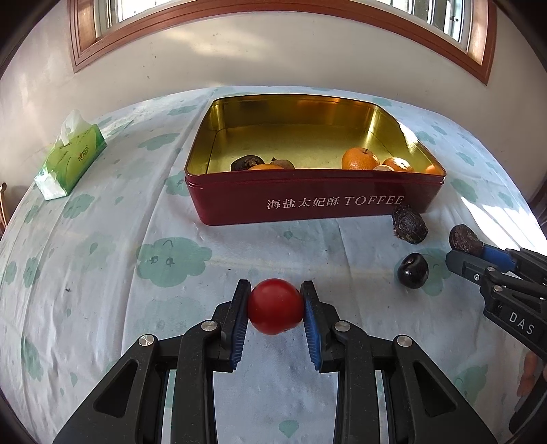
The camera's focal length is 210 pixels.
Estimate how far the red toffee tin at (308, 202) lies from the spot at (399, 138) in the physical scene. Round it.
Answer:
7 in
Is the small red tomato at (275, 306) further back in the scene than the red toffee tin at (308, 202)? Return a boolean.
Answer:
false
Find the depth of the table at (103, 273). Round it.
Answer:
5 in
